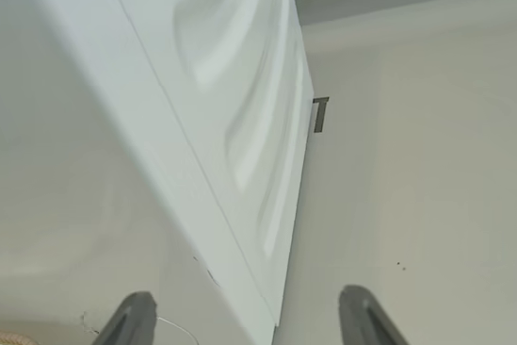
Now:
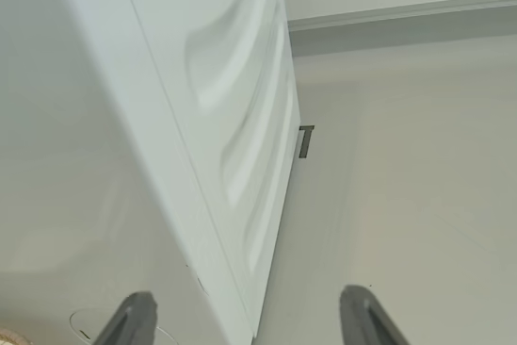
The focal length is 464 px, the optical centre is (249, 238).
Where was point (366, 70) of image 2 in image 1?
[382, 32]
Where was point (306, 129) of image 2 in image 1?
[320, 101]
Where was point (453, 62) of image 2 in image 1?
[476, 16]
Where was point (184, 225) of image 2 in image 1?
[186, 216]
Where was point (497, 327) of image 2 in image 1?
out of view
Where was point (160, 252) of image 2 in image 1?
[163, 246]
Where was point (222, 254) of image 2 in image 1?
[234, 242]
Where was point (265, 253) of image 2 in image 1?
[282, 236]
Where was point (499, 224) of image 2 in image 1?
out of view
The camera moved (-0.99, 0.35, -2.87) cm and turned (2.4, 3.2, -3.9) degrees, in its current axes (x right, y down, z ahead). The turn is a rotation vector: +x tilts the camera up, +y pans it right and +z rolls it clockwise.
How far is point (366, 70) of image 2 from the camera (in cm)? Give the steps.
In image 1: (382, 32)
Lens distortion: small
Corrected for the turn = (382, 32) rotated by (-2.4, -3.2, 3.9) degrees = (365, 66)
Shift in y = 66 - 70 = -4 px, too small to triangulate
Depth ≈ 77.7 cm
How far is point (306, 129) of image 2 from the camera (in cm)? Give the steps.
In image 1: (320, 101)
Lens distortion: small
Corrected for the turn = (320, 101) rotated by (-2.4, -3.2, 3.9) degrees = (301, 127)
Shift in x = 301 - 306 = -5 px, too small to triangulate
Depth ≈ 70.5 cm
